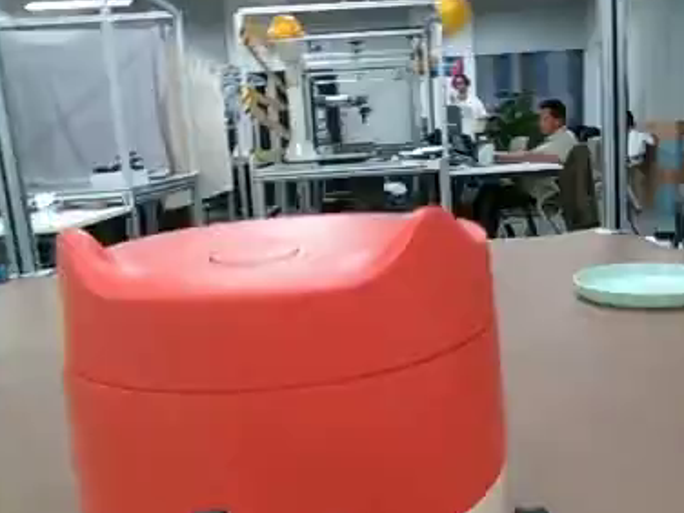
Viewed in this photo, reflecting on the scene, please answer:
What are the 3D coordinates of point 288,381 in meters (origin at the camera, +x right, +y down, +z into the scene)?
(-0.016, 0.037, 0.212)

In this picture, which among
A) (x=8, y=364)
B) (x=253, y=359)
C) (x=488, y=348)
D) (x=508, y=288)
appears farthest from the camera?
(x=508, y=288)

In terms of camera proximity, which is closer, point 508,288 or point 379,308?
point 379,308

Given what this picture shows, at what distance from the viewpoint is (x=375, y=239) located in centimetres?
25.7

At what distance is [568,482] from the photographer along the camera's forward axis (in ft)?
1.368

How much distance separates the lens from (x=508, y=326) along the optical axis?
2.524ft

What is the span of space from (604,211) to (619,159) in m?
0.106

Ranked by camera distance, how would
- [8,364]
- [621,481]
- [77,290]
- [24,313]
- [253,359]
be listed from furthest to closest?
[24,313], [8,364], [621,481], [77,290], [253,359]

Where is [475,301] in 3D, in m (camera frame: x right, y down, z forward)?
(0.048, 0.016, 0.246)

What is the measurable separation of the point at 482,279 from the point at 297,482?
0.097 meters

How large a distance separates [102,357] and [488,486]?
14.2 cm

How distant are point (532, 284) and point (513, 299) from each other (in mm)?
87

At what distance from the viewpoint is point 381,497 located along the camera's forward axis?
22.3 cm

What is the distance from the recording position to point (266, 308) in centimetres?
21.0

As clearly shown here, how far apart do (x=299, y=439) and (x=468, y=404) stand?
0.207ft

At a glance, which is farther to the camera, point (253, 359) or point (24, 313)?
point (24, 313)

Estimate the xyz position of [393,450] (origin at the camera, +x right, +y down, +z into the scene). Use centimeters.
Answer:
(1.7, 6.2, 22.3)

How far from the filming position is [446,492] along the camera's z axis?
235 millimetres

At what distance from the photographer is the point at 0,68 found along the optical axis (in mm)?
1367

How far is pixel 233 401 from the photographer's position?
21.4 centimetres

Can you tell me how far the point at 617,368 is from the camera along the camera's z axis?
60.6 cm

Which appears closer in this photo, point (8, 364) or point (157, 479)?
point (157, 479)

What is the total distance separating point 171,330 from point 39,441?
41.3 cm
